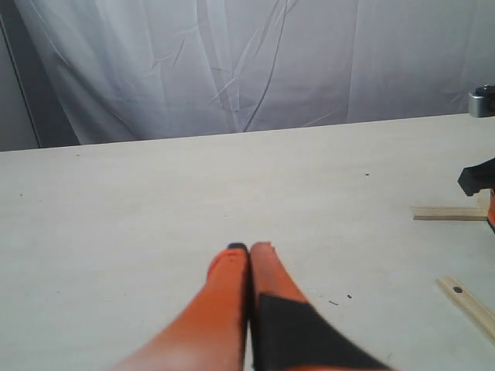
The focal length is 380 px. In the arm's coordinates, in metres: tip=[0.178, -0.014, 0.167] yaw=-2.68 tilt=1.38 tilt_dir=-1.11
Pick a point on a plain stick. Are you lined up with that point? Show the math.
Plain stick: at (450, 212)
Going straight down, the gripper lands: below the image
Offset right in the image ≈ 0.240 m
Offset up in the image ≈ 0.278 m
Image right, in the arm's axes = (cos(yaw), sin(yaw)) = (cos(-2.68), sin(-2.68)) = (-0.895, -0.445)
Image up, in the arm's axes = (-sin(yaw), cos(yaw)) = (0.445, -0.895)
Move = offset right · image right + offset up · image up = 0.240 · (-0.895, -0.445) + 0.278 · (0.445, -0.895) = (-0.091, -0.356) m
Goal = tip + move = (0.178, -0.014) + (-0.091, -0.356) = (0.087, -0.370) m
Distance to move = √((-0.091)² + (-0.356)²) = 0.367 m
Lined up (within 0.02 m)? 0.367 ≥ 0.02, so no
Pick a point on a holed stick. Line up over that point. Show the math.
Holed stick: at (468, 303)
Going straight down, the gripper lands: below the image
Offset right in the image ≈ 0.195 m
Offset up in the image ≈ 0.144 m
Image right, in the arm's axes = (cos(yaw), sin(yaw)) = (cos(-2.68), sin(-2.68)) = (-0.895, -0.445)
Image up, in the arm's axes = (-sin(yaw), cos(yaw)) = (0.445, -0.895)
Move = offset right · image right + offset up · image up = 0.195 · (-0.895, -0.445) + 0.144 · (0.445, -0.895) = (-0.110, -0.216) m
Goal = tip + move = (0.178, -0.014) + (-0.110, -0.216) = (0.068, -0.230) m
Distance to move = √((-0.110)² + (-0.216)²) = 0.242 m
Lined up to begin with (within 0.02 m)? 0.242 ≥ 0.02, so no
